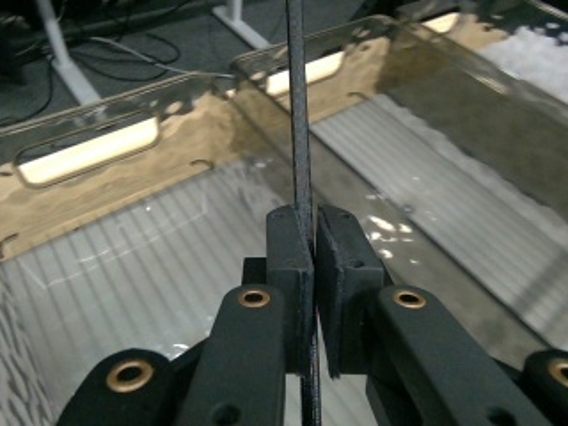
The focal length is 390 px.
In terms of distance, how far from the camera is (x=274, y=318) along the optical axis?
2.58 inches

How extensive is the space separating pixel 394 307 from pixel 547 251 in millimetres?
275

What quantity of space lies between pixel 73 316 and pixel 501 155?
319mm

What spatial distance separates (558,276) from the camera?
0.272m

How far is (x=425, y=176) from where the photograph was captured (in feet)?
1.027

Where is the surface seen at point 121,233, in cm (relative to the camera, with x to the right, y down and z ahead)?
(-10.5, 1.3, 24.6)

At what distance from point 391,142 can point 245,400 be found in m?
0.311

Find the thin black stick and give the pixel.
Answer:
(299, 114)

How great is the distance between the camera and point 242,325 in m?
0.064

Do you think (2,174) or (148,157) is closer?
(2,174)

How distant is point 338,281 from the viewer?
78 mm

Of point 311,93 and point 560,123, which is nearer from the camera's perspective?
point 560,123

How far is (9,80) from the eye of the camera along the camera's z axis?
115.3 centimetres

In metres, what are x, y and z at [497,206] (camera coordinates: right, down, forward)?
(0.166, -0.005, 0.303)

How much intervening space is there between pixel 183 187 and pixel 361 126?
166mm

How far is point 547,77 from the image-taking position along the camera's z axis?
0.398m

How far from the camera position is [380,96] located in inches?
14.48
